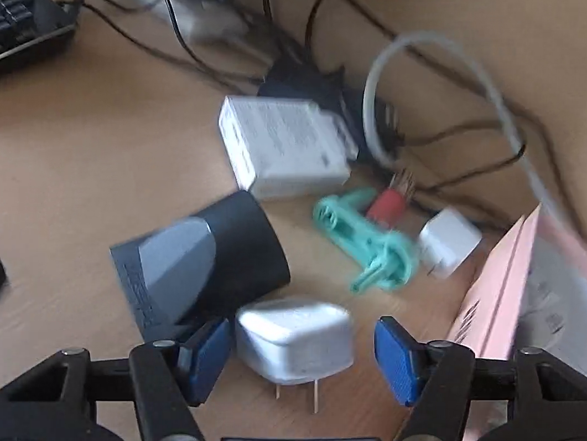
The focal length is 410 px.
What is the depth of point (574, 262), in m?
0.23
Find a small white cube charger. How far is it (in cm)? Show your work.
Location: (450, 243)
Edge pixels: (424, 225), (466, 260)
Size in the image = sqrt((466 - 424)^2 + (260 - 225)^2) = 55 px
Real size ≈ 3.6 cm
Depth = focal length * real size / size in the image = 410 * 3.6 / 55 = 26.8 cm
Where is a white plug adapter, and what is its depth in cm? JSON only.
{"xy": [295, 343], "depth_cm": 14.2}
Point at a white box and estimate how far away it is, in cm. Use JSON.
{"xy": [284, 148], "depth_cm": 24.7}
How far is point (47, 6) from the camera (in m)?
0.26
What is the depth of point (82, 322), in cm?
15.8
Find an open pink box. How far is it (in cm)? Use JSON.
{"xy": [571, 311], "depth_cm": 24.2}
